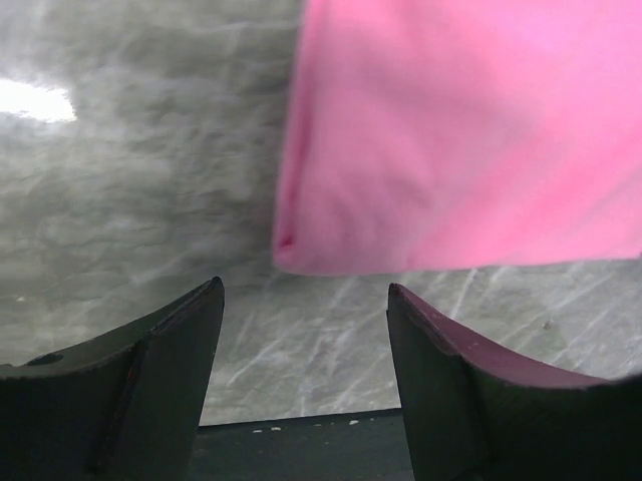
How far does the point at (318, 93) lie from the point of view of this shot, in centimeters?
14 cm

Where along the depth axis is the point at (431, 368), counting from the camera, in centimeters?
9 cm

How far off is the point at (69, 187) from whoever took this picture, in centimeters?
13 cm

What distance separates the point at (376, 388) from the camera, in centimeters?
24 cm

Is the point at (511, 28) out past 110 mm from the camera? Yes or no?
yes

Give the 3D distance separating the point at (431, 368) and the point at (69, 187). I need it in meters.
0.12 m

